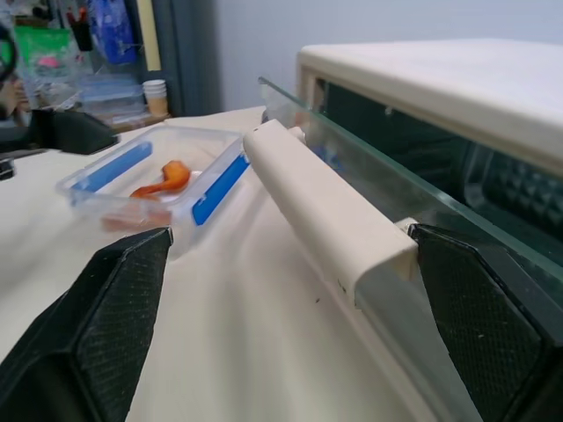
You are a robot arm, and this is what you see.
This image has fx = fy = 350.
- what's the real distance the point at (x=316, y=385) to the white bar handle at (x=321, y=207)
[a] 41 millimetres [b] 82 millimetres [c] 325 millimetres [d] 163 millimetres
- d
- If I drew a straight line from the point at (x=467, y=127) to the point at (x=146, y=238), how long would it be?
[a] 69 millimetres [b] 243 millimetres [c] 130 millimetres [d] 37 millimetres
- c
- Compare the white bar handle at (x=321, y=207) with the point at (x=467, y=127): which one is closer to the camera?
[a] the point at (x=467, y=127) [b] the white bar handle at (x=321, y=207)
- b
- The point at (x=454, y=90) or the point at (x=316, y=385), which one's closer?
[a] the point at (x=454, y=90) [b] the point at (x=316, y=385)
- a
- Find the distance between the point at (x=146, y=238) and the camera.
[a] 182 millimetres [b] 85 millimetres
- b
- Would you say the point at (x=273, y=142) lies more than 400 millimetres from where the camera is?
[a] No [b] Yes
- a
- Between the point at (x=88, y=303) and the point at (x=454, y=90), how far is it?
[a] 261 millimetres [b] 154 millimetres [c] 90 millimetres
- b
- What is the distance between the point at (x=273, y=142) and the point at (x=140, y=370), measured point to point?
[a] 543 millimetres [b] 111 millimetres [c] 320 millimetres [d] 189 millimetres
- b
